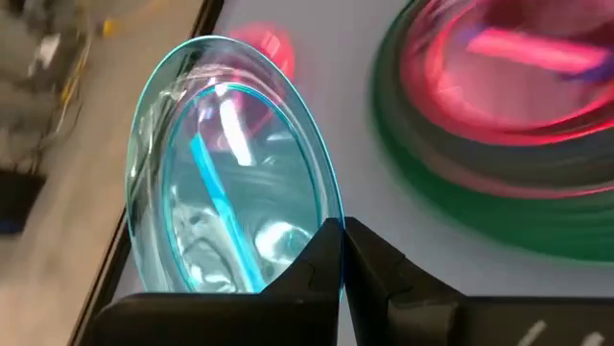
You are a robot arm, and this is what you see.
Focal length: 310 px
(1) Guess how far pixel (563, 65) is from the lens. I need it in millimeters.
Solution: ~196 mm
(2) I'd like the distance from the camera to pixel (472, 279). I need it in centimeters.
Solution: ~21.1 cm
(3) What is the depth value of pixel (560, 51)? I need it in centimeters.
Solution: ~20.0 cm
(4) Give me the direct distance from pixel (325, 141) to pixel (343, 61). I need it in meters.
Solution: ~0.087 m
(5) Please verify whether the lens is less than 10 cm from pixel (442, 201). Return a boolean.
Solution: false
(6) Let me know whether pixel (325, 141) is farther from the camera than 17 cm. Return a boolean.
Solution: true
